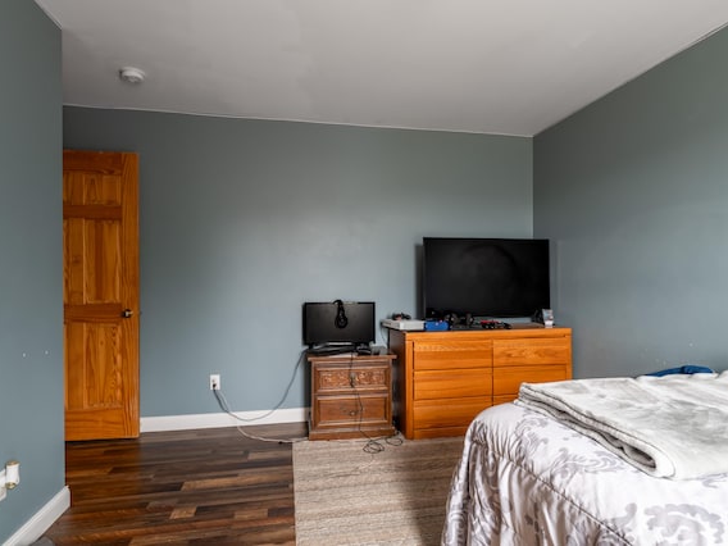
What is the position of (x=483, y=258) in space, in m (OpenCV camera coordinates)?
(0.99, -0.12, 3.28)

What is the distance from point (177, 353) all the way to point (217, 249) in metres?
0.86

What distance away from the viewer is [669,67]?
2338mm

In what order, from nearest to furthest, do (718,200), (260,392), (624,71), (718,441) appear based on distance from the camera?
(718,441), (718,200), (624,71), (260,392)

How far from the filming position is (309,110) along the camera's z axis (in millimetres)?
3066

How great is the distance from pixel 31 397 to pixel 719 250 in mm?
3384

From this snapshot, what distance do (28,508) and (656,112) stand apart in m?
3.85

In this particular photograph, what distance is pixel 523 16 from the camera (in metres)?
1.98

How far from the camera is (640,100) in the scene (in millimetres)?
2531

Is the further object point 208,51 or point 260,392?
point 260,392

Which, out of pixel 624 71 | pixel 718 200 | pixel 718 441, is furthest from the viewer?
pixel 624 71

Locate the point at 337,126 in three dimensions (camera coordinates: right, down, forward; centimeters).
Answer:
(-22, -123, 333)

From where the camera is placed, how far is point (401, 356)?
9.60 ft

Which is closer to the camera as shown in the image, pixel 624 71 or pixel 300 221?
pixel 624 71

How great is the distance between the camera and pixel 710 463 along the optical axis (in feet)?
2.53

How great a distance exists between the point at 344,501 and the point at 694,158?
262 centimetres

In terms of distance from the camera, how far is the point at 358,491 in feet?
6.91

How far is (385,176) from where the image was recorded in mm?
3400

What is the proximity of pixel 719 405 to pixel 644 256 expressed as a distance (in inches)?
66.1

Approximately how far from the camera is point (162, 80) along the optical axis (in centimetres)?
258

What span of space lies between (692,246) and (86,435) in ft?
13.2

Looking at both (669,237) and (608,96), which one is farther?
(608,96)

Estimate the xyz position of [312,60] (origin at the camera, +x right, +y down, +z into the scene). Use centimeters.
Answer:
(-31, -126, 236)
